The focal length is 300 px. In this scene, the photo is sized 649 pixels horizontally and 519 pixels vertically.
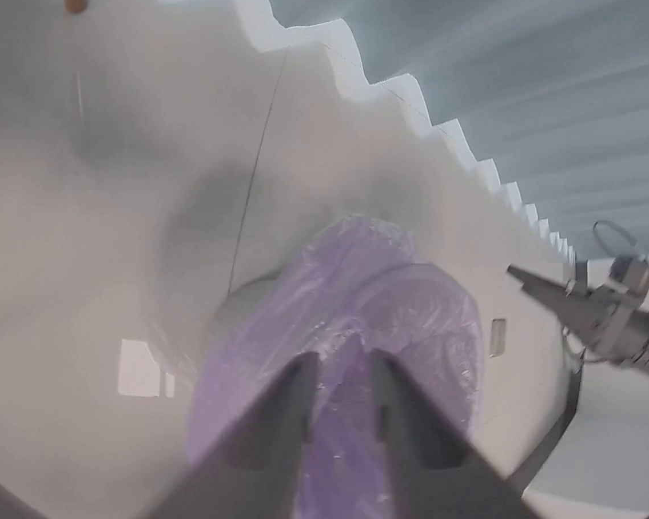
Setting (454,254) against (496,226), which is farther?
(496,226)

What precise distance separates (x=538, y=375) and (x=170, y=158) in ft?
5.039

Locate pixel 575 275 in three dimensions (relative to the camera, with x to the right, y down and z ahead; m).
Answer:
(1.708, 0.184, 1.651)

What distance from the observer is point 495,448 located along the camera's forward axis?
2.822 feet

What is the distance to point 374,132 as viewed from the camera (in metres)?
0.513

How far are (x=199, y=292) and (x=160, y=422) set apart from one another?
6.46 inches

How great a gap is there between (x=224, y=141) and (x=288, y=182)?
4.20 inches

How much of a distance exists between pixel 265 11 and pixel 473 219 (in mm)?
688

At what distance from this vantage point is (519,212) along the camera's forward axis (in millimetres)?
962

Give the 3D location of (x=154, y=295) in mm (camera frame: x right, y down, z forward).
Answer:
(-192, 46, 314)

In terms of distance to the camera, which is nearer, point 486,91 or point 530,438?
point 486,91

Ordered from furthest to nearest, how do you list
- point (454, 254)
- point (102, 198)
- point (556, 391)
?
point (556, 391), point (454, 254), point (102, 198)

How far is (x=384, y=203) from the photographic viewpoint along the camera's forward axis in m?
0.527

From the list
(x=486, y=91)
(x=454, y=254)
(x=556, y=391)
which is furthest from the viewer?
(x=556, y=391)

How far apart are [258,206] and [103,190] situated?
19.1 centimetres

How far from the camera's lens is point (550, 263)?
48.49 inches

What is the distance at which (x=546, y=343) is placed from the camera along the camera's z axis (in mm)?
1179

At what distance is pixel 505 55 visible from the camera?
1.293 feet

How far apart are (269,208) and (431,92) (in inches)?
17.40

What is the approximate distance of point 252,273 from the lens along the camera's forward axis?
0.384 m

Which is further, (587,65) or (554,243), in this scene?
(554,243)

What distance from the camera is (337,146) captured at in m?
0.462

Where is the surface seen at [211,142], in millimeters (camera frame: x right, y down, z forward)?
(-146, -146, 344)
